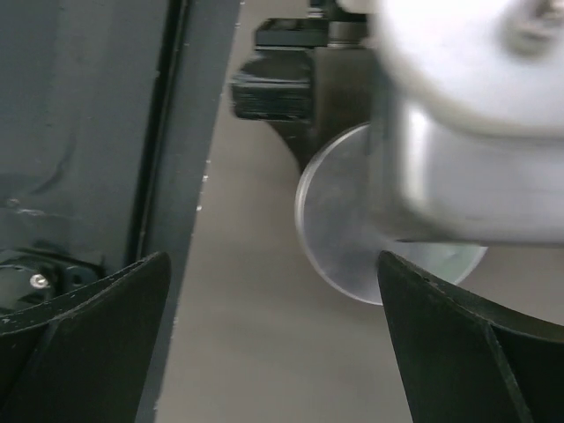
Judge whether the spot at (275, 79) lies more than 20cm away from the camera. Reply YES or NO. NO
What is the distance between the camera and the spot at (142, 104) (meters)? Estimated at 0.211m.
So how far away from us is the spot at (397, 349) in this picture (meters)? Roughly 0.126m from the viewpoint.
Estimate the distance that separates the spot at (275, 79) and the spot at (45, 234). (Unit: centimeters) Estimated: 20.7cm.
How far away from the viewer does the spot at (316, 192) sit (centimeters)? Roughly 14.7cm from the viewpoint.
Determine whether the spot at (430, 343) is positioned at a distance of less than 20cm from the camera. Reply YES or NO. YES
